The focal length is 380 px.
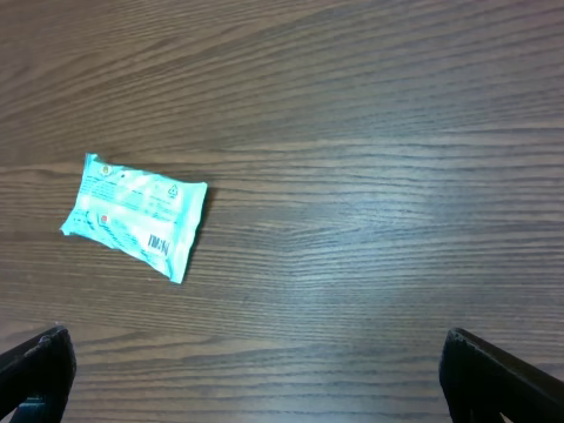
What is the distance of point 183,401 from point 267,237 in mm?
155

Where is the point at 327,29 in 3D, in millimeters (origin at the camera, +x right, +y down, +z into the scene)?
(39, -158, 334)

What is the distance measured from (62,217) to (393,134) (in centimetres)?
32.4

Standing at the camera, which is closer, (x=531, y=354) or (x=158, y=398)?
(x=531, y=354)

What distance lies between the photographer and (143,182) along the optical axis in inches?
12.88

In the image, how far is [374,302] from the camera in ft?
0.961

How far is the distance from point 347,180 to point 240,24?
0.182m

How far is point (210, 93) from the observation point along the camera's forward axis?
0.352 metres

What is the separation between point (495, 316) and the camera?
10.77 inches

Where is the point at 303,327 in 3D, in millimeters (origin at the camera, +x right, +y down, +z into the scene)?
(17, 91, 302)

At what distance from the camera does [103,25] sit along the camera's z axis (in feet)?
1.299

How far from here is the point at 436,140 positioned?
0.300 m

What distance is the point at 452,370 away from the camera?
0.093m

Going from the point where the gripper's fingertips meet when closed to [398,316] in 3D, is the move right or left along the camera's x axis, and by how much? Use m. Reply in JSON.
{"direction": "right", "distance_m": 0.093}

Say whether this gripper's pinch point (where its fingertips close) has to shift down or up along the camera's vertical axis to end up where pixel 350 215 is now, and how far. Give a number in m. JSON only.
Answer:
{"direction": "up", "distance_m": 0.031}

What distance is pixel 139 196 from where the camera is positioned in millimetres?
326

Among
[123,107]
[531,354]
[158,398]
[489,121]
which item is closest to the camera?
[531,354]

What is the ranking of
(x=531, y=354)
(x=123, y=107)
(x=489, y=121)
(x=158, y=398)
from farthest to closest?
1. (x=123, y=107)
2. (x=158, y=398)
3. (x=489, y=121)
4. (x=531, y=354)

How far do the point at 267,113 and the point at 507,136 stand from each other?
0.610 ft

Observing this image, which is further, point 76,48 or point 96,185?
point 76,48

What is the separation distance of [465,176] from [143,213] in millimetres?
259

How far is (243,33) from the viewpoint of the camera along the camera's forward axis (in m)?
0.353

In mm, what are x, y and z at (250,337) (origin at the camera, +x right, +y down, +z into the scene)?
(-26, 103, 311)

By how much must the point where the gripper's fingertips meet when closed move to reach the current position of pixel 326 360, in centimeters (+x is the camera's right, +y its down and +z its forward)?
(4.0, 7.9, 20.0)

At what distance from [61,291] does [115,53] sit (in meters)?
0.251

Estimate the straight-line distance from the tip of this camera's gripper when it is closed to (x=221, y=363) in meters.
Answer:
0.241

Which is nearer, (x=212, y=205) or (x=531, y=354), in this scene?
(x=531, y=354)
